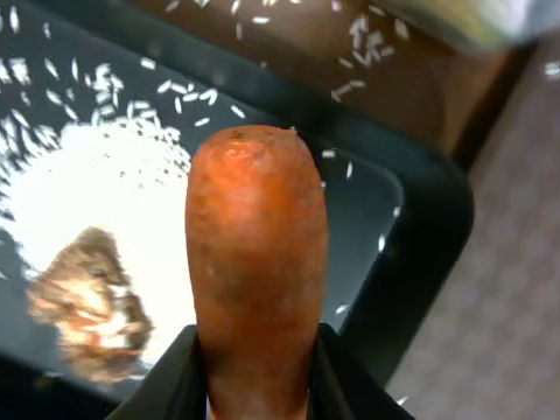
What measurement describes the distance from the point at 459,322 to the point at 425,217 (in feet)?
0.197

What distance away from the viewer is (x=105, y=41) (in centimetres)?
15.6

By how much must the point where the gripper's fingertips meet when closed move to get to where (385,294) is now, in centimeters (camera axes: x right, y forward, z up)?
(5.2, 7.3, -0.3)

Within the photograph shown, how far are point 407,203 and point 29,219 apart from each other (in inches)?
6.70

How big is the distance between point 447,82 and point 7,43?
19.1cm

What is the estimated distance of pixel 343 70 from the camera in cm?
16.7

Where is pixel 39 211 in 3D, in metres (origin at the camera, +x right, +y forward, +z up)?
(-0.109, 0.164, -0.001)

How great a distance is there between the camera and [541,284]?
0.601 ft

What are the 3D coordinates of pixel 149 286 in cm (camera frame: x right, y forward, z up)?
(-6.0, 17.1, -3.5)

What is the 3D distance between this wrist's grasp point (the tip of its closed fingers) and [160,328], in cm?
9.6

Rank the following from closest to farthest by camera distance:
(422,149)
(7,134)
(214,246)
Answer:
(214,246) < (422,149) < (7,134)

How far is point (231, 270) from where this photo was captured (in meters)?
0.070

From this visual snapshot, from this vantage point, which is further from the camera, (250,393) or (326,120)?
(326,120)

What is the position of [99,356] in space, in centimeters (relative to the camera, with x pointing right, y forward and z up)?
(-7.9, 16.0, -6.4)

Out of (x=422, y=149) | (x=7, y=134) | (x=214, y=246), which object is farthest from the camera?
(x=7, y=134)

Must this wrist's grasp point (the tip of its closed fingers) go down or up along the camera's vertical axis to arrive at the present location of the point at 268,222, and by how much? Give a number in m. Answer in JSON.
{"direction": "up", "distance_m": 0.032}

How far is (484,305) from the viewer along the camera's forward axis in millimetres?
183

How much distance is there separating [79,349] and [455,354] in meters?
0.174

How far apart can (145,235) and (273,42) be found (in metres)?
0.102

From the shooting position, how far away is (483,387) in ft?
0.620

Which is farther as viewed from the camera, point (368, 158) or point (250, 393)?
point (368, 158)

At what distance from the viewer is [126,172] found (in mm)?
164

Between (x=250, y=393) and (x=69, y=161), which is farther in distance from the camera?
(x=69, y=161)

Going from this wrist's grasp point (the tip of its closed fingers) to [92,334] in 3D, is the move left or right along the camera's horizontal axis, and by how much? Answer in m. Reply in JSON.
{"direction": "left", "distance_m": 0.074}

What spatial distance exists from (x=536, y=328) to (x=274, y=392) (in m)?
0.162

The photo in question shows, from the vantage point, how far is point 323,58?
166mm

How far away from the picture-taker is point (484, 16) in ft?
0.469
